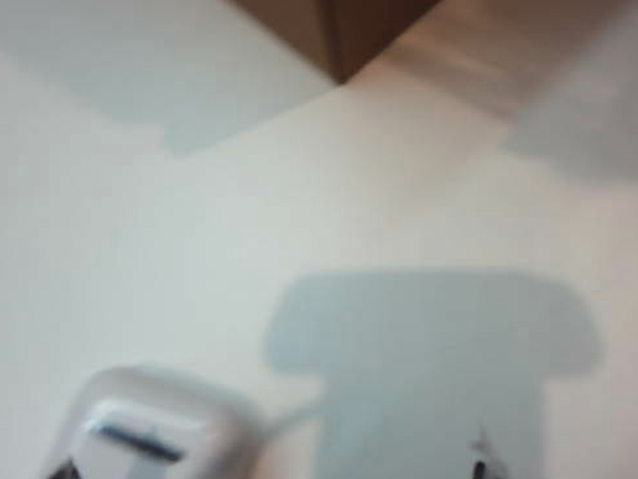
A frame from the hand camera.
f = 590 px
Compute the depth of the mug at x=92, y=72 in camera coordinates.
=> Not in frame
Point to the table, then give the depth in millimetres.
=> x=60, y=236, 186 mm
